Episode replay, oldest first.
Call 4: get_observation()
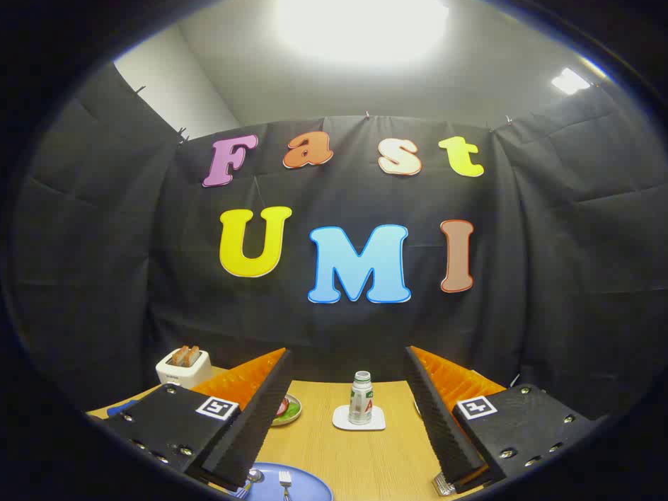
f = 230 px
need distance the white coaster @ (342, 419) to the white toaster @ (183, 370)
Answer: 428 millimetres
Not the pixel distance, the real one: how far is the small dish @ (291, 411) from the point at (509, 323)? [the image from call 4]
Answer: 829 millimetres
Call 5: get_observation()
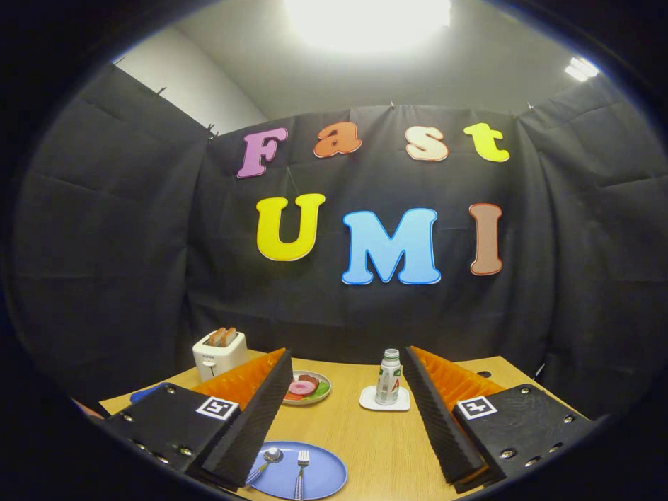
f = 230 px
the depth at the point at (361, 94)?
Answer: 1617 millimetres
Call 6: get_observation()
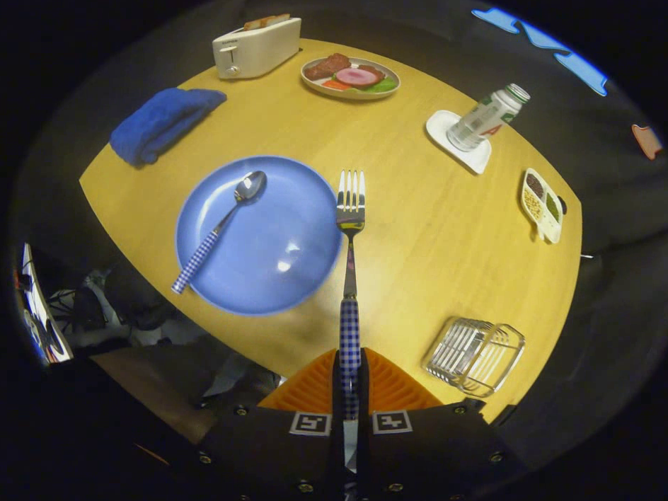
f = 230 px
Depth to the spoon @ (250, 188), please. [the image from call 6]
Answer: 261 millimetres
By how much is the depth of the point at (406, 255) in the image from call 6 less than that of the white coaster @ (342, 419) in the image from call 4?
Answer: 140 millimetres
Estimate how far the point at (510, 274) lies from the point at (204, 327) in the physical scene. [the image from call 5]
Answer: 1319 millimetres
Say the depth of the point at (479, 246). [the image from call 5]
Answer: 692 millimetres
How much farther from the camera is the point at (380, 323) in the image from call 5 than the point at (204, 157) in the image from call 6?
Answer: 441 millimetres
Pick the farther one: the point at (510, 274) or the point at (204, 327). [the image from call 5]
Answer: the point at (204, 327)
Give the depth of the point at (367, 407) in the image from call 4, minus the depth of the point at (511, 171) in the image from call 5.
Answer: -289 millimetres
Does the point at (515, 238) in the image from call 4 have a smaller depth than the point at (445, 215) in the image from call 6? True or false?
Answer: false
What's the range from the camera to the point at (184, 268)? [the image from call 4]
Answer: 769 millimetres
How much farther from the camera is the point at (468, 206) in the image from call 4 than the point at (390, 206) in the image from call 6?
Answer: 467 millimetres
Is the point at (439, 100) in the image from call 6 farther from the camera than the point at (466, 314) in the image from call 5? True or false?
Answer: false
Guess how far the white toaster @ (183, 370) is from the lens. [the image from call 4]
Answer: 383 millimetres
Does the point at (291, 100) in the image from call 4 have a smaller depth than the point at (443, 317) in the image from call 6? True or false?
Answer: false
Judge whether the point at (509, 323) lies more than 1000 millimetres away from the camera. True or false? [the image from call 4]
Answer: false
